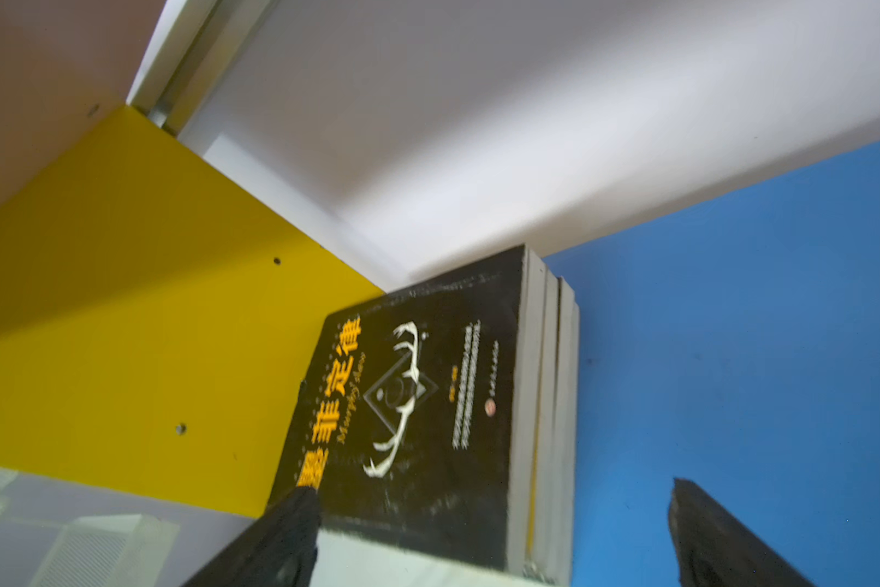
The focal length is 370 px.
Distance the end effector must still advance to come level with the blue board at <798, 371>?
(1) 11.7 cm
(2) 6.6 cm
2
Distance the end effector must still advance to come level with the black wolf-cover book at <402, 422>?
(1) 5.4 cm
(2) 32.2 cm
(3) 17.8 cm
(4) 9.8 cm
4
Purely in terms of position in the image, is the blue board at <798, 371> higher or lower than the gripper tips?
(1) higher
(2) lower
1
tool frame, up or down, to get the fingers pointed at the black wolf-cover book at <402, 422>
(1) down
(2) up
1
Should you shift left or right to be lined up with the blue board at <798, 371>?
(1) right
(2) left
1
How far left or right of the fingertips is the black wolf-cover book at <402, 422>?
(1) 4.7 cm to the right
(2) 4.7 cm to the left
2
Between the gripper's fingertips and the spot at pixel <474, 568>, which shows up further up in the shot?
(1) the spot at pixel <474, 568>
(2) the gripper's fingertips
2
